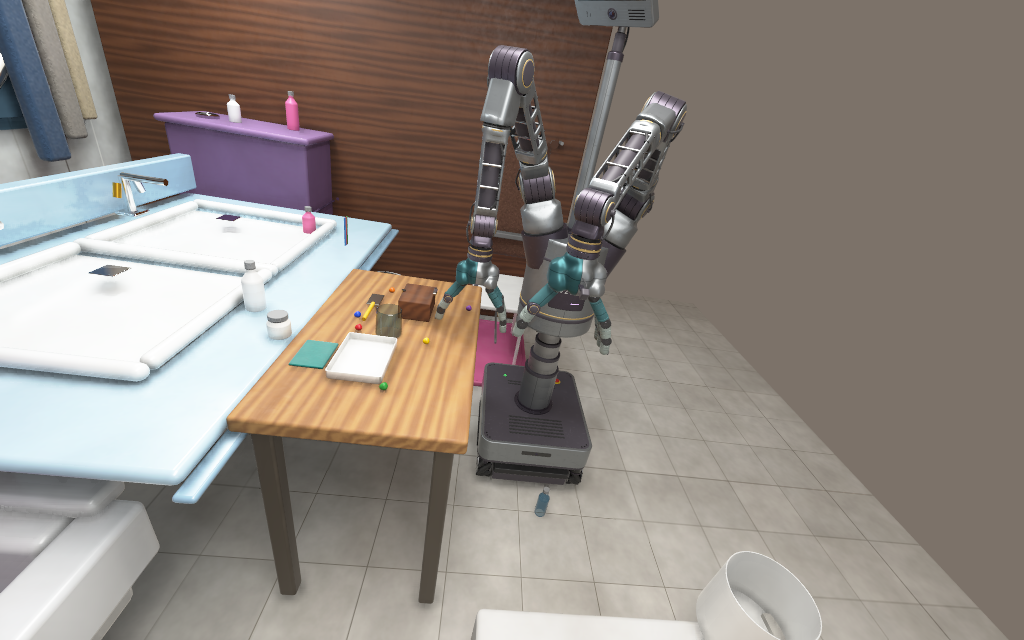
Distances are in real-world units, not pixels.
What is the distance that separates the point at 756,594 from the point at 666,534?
0.534 m

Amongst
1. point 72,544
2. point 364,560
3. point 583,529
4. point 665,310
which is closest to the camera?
point 72,544

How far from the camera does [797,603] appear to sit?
126.2 cm

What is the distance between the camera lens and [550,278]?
3.313 ft

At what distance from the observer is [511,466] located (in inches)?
76.88

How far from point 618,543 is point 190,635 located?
1586 mm

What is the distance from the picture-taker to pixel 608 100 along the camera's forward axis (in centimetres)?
148.4

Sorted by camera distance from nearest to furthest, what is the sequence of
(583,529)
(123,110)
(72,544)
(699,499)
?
(72,544), (583,529), (699,499), (123,110)

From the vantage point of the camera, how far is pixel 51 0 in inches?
87.60

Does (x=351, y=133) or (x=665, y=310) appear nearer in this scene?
(x=351, y=133)

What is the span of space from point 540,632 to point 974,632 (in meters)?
1.995

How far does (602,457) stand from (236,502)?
1.744 meters

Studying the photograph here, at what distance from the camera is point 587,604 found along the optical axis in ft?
5.154

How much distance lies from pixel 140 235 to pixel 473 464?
1849 mm

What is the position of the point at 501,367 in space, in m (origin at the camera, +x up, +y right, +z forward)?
(-0.276, -0.061, 2.369)

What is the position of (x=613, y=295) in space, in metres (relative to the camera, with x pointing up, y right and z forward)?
(0.263, 1.089, 4.368)

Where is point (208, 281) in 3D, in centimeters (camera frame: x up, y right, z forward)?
(14.8, -116.3, 156.0)

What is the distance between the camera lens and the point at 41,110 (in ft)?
7.248

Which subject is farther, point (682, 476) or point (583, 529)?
point (682, 476)

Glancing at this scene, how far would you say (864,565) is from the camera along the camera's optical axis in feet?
6.342

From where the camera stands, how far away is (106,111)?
2756 millimetres

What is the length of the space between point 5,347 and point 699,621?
209.6 centimetres

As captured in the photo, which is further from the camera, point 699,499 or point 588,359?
point 588,359
